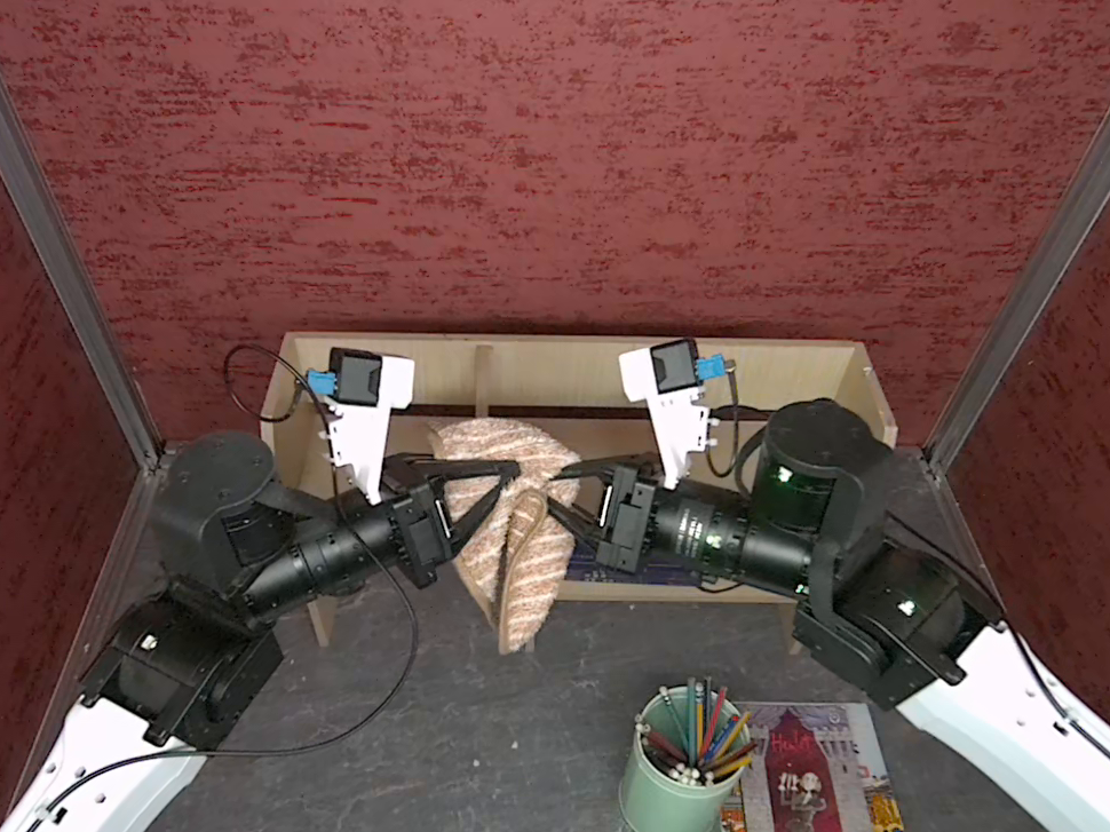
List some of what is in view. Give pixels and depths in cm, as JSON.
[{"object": "mint green pencil cup", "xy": [688, 746], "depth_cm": 82.9}, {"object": "bundle of coloured pencils", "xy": [700, 746], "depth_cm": 82.5}]
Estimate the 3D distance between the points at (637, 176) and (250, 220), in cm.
45.8
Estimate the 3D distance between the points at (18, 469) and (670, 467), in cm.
79.0
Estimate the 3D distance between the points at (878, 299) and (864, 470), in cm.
75.1
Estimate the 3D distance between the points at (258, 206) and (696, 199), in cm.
51.1
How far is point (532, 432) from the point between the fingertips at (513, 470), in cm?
3.0
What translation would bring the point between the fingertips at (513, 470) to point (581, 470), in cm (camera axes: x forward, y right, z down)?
-2.1, 4.6, 0.1
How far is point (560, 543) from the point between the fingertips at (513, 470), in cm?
5.9
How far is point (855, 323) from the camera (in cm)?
109.9
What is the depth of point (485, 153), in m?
0.919
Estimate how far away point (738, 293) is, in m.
1.063
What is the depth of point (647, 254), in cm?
101.6
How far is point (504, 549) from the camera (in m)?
0.561
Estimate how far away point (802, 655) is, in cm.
100.6
